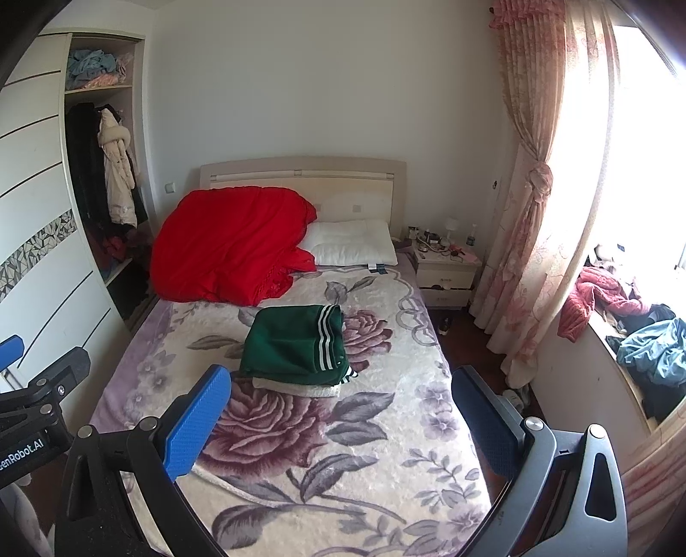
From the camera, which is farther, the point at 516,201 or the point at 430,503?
the point at 516,201

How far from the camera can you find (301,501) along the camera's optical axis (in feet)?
1.863

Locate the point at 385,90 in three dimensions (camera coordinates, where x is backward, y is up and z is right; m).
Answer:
(-1.518, 1.432, 0.307)

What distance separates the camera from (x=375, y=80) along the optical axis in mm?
1471

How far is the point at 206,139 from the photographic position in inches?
63.00

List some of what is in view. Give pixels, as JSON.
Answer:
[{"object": "windowsill clothes", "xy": [651, 347]}]

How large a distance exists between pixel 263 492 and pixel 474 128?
255.4 cm

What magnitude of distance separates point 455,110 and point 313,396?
2.155 m

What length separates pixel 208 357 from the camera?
104.3 centimetres

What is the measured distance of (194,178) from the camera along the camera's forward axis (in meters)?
1.764

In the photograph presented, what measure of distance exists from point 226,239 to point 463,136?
1916 mm

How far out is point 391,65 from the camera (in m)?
1.398

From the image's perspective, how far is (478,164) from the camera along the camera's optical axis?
1887 mm

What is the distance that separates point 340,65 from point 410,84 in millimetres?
530

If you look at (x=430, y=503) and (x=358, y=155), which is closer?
(x=430, y=503)

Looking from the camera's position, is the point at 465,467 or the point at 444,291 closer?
the point at 465,467

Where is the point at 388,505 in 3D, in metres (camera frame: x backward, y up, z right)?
(-0.570, -0.626, 0.131)

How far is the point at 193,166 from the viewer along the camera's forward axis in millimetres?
1703
